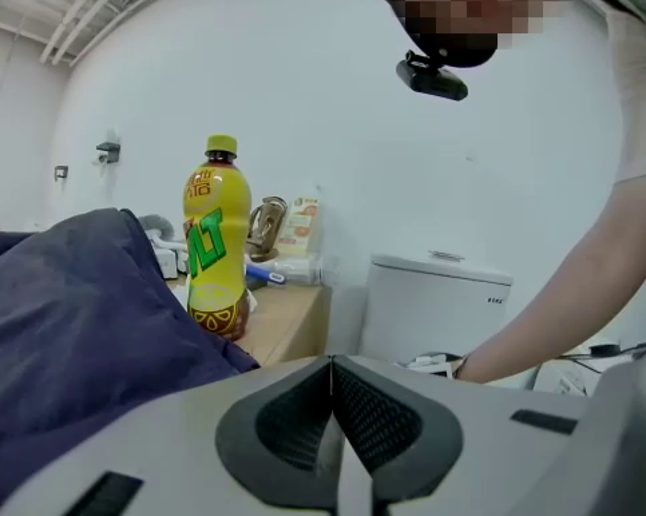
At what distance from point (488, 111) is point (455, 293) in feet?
2.151

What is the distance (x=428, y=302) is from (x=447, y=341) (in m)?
0.119

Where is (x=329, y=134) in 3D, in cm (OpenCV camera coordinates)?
(1.9, -40.6, 60.4)

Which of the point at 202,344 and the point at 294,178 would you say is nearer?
the point at 202,344

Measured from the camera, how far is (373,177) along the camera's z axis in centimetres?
59.6

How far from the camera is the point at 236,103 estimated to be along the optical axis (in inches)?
25.68

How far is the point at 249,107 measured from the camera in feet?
2.114

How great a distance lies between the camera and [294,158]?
637 mm

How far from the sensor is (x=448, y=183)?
552mm

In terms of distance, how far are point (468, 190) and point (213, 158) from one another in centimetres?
68.7

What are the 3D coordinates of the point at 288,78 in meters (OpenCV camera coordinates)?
(-0.134, -0.666, 0.602)

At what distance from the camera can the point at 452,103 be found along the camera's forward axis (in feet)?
1.667

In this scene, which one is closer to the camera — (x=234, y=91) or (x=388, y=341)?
(x=388, y=341)

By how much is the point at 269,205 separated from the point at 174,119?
32.01 inches

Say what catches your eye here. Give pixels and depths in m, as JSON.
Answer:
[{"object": "white cistern", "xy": [432, 310], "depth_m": 0.413}]

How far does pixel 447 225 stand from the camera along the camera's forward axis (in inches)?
22.38

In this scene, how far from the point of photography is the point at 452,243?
22.50 inches

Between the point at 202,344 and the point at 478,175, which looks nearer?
the point at 202,344
